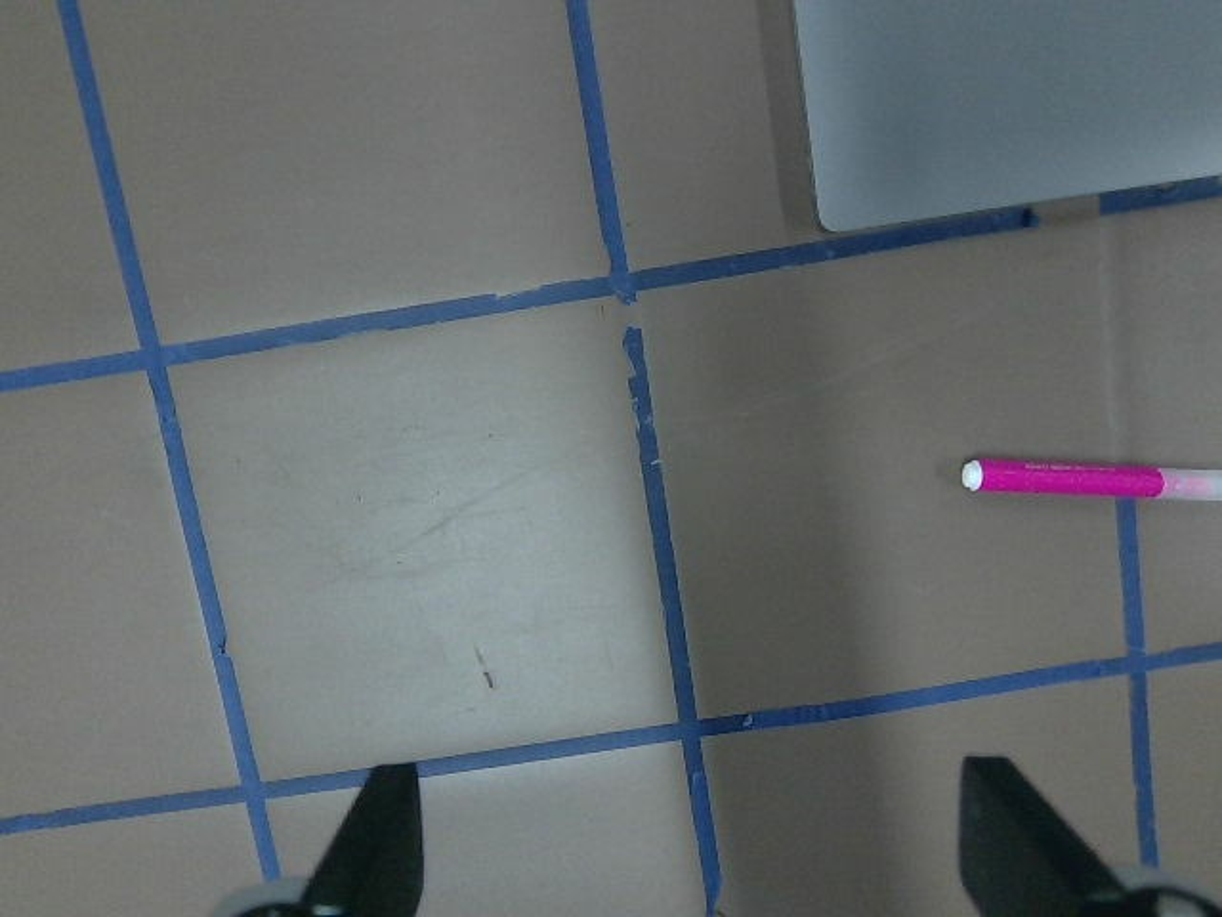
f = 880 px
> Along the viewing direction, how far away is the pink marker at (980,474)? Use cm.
44.6
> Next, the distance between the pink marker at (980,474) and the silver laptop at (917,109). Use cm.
18.0
